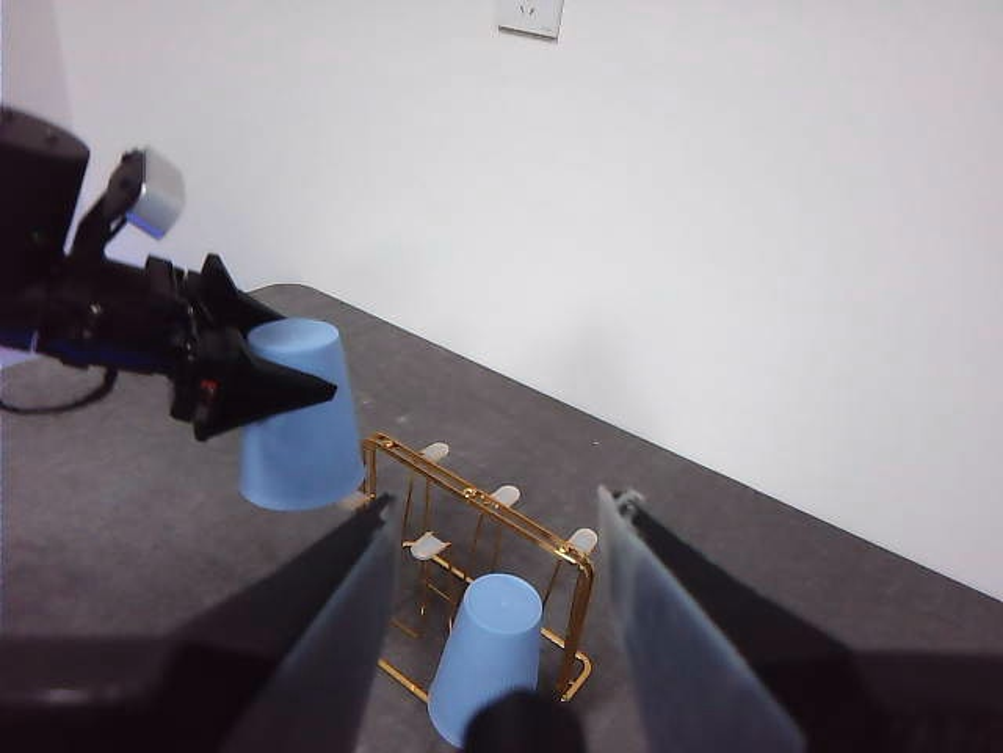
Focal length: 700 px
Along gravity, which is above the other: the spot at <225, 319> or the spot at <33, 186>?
the spot at <33, 186>
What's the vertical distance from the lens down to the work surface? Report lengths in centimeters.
~53.4cm
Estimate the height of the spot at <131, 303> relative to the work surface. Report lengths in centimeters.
~35.4cm
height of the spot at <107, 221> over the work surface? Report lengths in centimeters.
~39.0cm
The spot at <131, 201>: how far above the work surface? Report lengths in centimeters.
~40.1cm
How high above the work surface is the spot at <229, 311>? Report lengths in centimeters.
~32.8cm
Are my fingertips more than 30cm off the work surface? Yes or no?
yes
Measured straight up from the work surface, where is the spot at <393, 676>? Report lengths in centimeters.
~0.0cm
